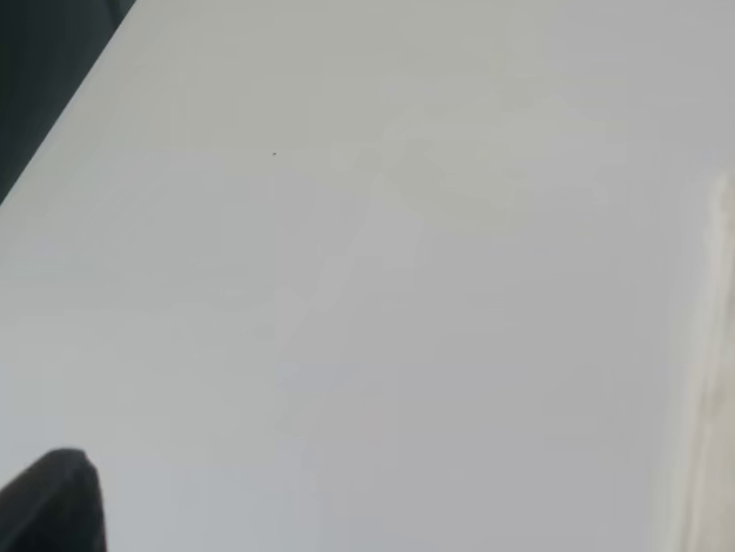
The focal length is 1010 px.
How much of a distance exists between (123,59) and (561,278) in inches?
9.69

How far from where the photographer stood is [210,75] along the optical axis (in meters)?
0.51

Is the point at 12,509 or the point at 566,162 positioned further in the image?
the point at 566,162

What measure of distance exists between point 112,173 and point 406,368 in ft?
0.55

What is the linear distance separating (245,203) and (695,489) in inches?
8.90

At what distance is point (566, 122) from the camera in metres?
0.50

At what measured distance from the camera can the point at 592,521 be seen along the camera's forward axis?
0.38 m

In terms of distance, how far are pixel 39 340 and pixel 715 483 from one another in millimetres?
271

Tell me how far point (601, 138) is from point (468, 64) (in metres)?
0.08

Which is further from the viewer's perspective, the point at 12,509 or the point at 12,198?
the point at 12,198

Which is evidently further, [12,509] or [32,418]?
[32,418]

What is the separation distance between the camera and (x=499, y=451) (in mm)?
393

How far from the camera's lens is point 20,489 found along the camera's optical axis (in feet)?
0.36

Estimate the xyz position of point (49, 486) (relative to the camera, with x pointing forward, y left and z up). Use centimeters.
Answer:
(10.9, 3.3, -2.2)

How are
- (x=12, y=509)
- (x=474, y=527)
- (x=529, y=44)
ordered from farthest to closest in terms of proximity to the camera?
(x=529, y=44)
(x=474, y=527)
(x=12, y=509)

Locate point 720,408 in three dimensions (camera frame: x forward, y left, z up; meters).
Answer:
(0.408, -0.142, -0.053)

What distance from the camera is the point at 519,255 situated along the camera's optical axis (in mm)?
451

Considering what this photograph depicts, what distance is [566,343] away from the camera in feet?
1.39

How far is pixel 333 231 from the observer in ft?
1.49

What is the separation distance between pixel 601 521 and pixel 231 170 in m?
0.23

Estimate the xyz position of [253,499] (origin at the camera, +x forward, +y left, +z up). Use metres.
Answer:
(0.377, 0.042, -0.082)

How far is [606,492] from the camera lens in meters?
0.38

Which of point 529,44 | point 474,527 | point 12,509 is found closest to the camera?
point 12,509
